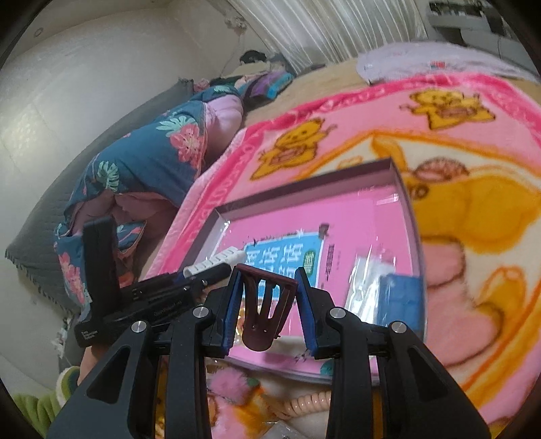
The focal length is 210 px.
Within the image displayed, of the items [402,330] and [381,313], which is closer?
[402,330]

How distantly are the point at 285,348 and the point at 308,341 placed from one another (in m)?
0.115

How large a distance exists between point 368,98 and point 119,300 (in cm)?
61.2

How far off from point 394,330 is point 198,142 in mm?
615

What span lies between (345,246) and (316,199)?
0.312 feet

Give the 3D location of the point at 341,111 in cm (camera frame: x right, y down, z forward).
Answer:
(18.5, -27.9, 44.9)

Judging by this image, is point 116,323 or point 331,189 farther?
point 331,189

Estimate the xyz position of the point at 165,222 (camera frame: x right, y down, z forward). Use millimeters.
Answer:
(-328, 2, 602)

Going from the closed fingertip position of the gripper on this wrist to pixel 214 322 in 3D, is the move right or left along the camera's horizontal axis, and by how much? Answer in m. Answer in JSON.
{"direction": "left", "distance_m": 0.023}

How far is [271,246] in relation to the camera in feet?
0.878

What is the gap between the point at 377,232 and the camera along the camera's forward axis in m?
0.196

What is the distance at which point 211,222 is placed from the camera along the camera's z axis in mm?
357

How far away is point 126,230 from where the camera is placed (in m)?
0.494

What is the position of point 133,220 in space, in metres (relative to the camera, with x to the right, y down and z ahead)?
(-0.438, -0.005, 0.568)

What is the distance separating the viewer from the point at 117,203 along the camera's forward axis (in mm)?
576

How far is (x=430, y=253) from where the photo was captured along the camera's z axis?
14.9cm

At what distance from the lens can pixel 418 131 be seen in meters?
0.253

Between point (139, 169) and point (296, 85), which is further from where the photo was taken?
point (296, 85)

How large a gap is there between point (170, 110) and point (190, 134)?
34.2cm

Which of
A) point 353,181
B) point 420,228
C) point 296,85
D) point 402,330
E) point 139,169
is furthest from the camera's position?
point 296,85

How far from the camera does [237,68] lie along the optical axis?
192.9 centimetres

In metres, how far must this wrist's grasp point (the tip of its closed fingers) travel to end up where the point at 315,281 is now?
0.085

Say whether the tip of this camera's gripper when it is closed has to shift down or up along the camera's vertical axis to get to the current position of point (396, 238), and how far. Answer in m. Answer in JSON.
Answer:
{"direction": "up", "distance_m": 0.020}

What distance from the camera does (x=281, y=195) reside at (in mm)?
302

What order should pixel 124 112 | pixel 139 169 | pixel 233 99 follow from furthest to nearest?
pixel 124 112 → pixel 233 99 → pixel 139 169

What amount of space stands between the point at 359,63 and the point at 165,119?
100.4 cm

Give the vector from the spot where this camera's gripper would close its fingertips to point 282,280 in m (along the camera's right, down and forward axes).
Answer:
(0.006, -0.006, -0.024)
